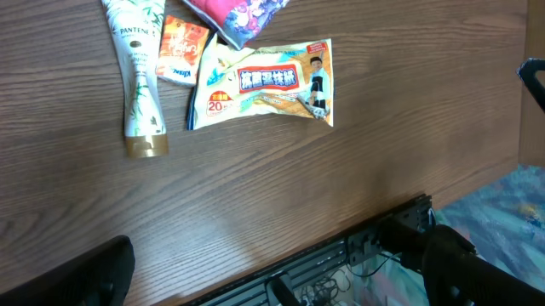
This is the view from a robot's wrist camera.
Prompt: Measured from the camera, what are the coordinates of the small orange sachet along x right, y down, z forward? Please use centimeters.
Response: (-11.6, -13.0, 34.4)

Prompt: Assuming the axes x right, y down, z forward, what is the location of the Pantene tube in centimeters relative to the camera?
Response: (-14.8, -7.7, 30.8)

